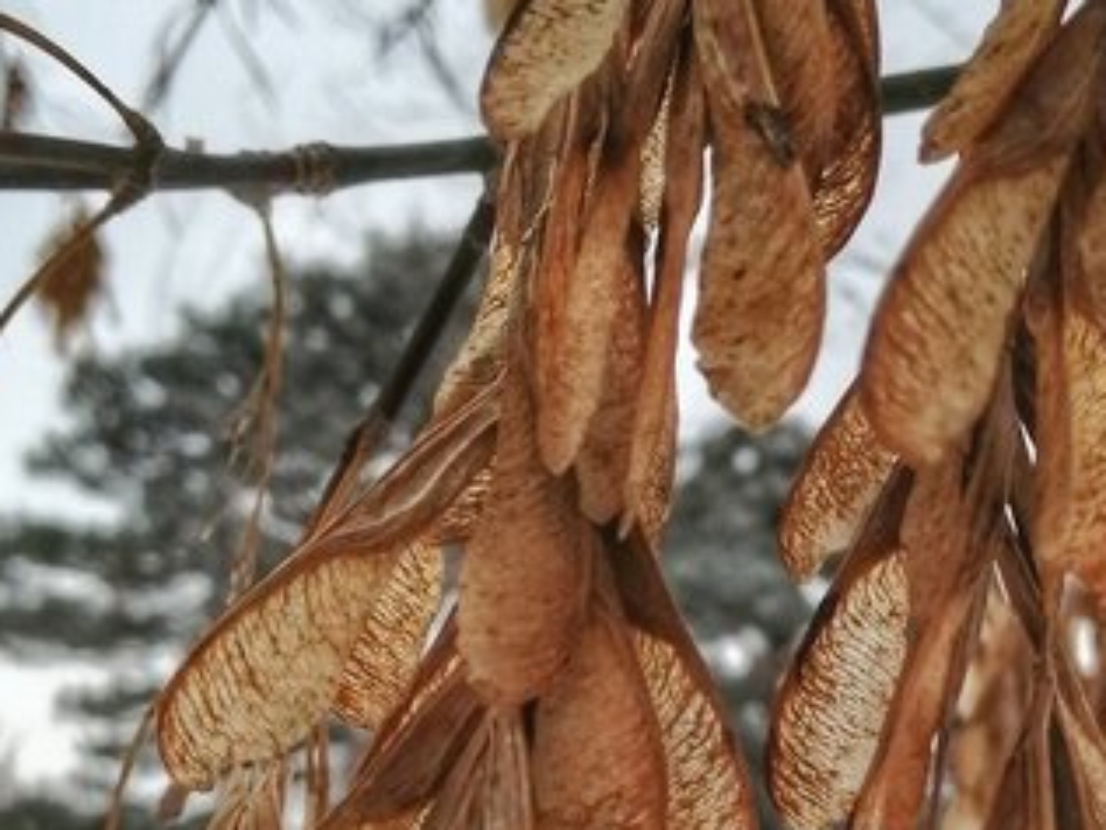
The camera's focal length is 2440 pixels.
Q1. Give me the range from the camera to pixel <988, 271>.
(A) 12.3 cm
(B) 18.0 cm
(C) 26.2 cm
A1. B

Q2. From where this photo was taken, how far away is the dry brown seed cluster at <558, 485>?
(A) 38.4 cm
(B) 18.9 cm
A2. B

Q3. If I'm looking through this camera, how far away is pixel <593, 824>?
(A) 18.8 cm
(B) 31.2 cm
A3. A

